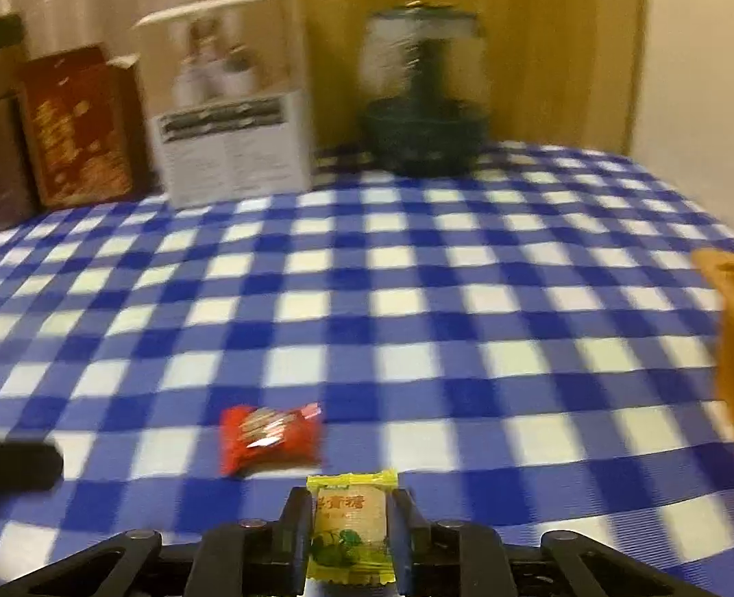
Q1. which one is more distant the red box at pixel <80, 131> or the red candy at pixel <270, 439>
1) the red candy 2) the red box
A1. 2

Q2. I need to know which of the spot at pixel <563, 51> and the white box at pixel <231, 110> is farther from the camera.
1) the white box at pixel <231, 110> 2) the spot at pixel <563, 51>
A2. 2

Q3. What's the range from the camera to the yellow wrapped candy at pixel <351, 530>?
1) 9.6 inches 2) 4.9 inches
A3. 2

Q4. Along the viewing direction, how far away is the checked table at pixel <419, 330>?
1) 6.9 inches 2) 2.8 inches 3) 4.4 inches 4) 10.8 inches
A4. 4

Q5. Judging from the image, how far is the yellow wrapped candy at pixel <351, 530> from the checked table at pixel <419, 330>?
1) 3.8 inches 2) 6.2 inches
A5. 2

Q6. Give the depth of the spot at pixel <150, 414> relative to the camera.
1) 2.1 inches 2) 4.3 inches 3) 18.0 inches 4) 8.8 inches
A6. 4

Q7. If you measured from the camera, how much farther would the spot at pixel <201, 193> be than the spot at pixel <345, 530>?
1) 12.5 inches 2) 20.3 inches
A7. 1

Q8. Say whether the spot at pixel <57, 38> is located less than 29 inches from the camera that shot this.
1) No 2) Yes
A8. 1

